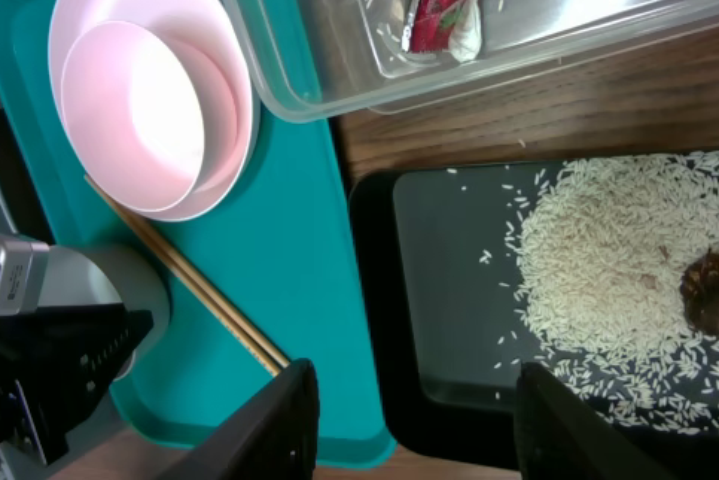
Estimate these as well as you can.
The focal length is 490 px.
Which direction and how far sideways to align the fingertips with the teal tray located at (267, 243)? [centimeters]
left 11 cm
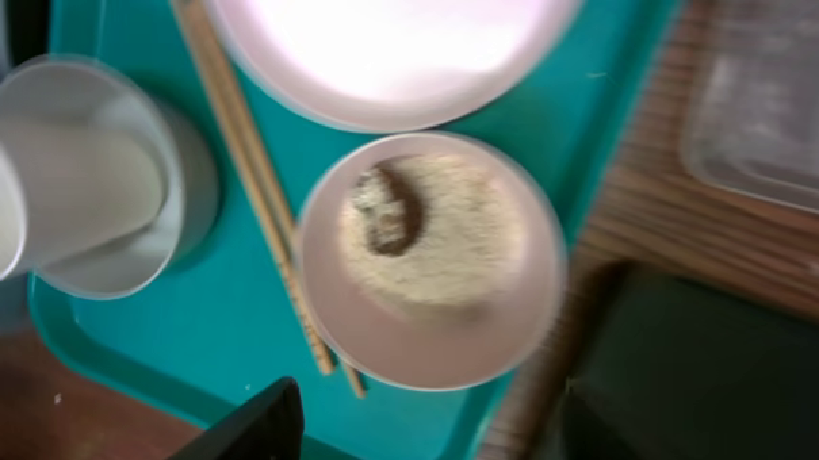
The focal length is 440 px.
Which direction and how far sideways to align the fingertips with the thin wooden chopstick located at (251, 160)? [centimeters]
left 10 cm
